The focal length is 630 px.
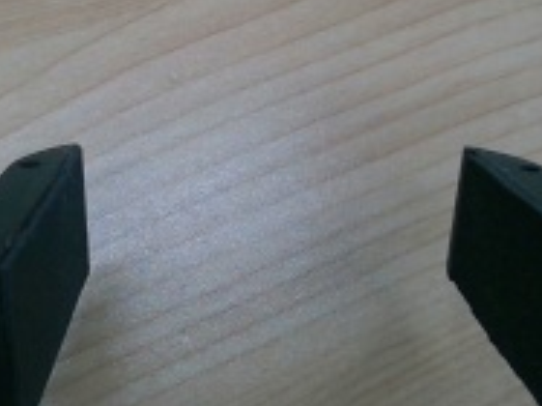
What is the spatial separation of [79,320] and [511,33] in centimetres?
11.7

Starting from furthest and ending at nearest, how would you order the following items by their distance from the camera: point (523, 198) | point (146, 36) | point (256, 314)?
point (146, 36) > point (256, 314) > point (523, 198)

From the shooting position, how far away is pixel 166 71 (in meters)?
0.135

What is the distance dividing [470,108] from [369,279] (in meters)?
0.048

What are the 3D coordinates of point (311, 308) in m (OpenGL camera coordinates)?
(0.007, -0.019, -0.117)

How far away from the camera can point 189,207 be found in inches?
4.82

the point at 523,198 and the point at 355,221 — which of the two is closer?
the point at 523,198

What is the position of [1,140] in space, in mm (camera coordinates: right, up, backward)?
(-55, 13, -122)

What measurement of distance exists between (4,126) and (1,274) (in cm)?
6.9

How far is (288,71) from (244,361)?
6.3 centimetres

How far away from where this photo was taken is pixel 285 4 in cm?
14.7

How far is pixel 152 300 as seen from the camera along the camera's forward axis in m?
0.114

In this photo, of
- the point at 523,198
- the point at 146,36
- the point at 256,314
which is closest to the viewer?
the point at 523,198

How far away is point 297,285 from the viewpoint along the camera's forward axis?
119 mm

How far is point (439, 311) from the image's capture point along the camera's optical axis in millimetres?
120

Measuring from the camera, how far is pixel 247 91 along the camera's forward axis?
5.32 inches

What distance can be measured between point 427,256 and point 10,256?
0.082 metres

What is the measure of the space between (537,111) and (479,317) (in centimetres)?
5.7

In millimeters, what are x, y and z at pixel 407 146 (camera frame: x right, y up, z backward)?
(28, 12, -135)

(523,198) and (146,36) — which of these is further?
(146,36)

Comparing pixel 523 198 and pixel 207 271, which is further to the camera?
pixel 207 271

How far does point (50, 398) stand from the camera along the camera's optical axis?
10.5cm

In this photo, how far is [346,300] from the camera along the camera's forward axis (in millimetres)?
119
